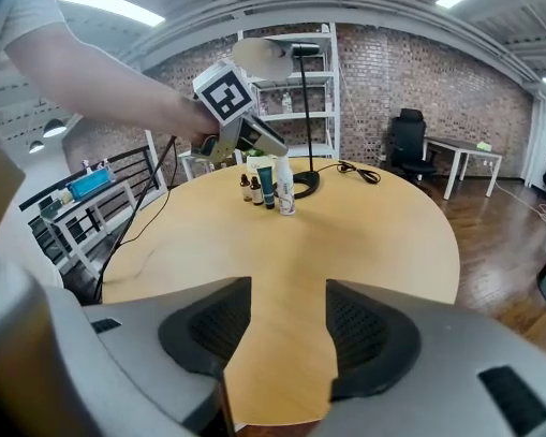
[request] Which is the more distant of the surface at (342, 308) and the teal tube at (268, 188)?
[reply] teal tube at (268, 188)
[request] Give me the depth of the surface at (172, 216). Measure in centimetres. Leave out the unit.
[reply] 47.5
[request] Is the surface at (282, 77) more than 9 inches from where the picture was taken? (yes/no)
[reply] yes
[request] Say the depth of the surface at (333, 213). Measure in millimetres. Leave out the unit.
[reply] 379
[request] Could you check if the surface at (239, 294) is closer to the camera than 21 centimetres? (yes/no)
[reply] yes
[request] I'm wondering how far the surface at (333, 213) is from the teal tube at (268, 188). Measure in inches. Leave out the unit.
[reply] 6.9
